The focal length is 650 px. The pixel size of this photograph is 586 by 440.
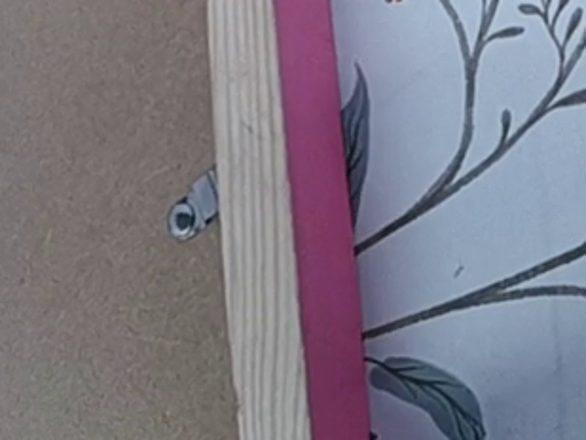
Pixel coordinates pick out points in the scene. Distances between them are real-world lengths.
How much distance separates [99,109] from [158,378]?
0.211ft

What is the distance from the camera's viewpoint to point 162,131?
0.442 ft

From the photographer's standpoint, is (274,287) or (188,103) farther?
(188,103)

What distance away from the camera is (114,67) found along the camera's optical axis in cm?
14.6

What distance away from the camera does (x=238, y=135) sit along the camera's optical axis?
0.377ft

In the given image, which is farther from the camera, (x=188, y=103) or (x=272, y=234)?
(x=188, y=103)

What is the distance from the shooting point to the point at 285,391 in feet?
0.342

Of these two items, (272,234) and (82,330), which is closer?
(272,234)

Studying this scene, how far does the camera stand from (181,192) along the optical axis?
130 mm

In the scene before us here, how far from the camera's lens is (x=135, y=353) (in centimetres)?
13.4

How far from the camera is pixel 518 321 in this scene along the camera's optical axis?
98mm

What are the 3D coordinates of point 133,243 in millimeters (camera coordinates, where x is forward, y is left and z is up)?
(137, 34, -5)

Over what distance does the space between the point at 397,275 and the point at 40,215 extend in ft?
0.315

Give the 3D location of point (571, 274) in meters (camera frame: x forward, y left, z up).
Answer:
(0.094, -0.043, -0.008)

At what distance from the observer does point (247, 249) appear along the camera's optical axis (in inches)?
4.41

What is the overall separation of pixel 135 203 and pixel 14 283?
5.3 centimetres

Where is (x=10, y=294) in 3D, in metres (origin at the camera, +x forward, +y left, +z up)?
(0.164, 0.077, -0.019)

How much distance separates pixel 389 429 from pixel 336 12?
78 mm

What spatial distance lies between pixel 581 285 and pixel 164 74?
3.69 inches

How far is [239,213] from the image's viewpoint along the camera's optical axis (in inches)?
4.47

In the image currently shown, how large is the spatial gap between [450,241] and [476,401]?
2.7 centimetres
